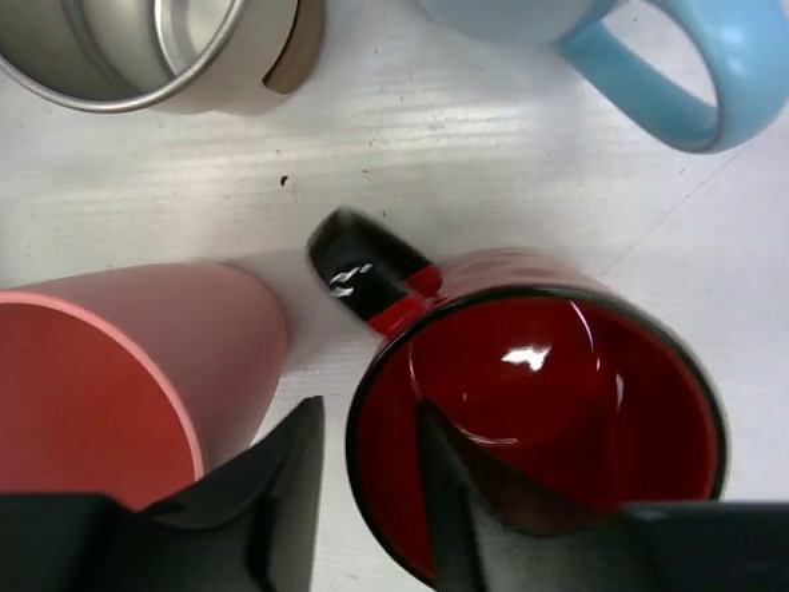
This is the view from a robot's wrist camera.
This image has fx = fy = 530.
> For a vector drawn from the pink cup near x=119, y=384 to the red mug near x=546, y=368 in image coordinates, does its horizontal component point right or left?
Right.
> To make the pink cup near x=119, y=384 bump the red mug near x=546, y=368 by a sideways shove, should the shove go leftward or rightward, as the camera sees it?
Rightward.
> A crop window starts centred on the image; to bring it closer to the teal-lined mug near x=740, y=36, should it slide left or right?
Right.
